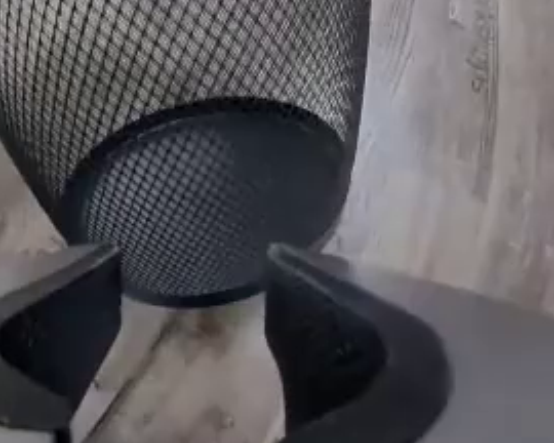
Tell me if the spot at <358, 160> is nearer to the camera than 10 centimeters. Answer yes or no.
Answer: No.
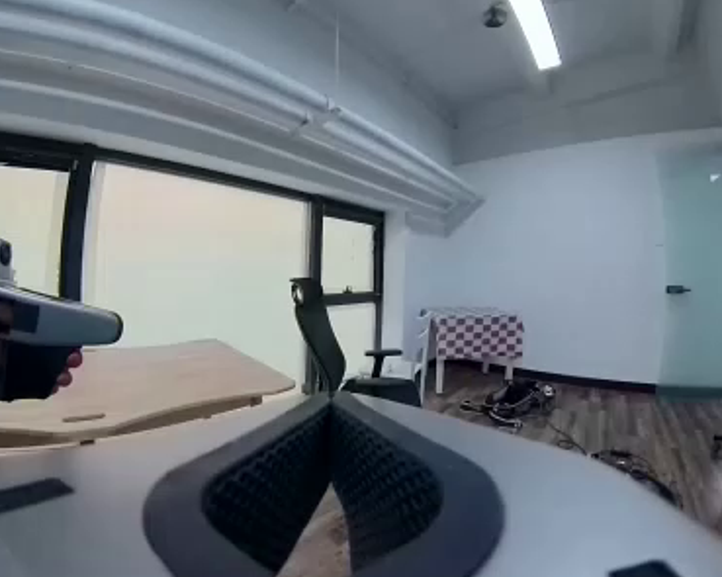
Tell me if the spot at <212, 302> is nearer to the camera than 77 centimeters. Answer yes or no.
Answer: No.
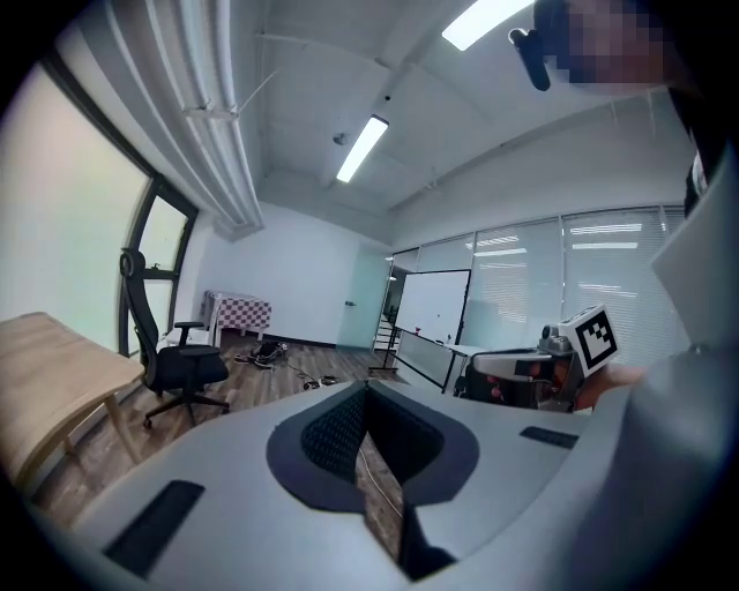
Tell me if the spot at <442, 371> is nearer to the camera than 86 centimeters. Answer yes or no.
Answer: No.
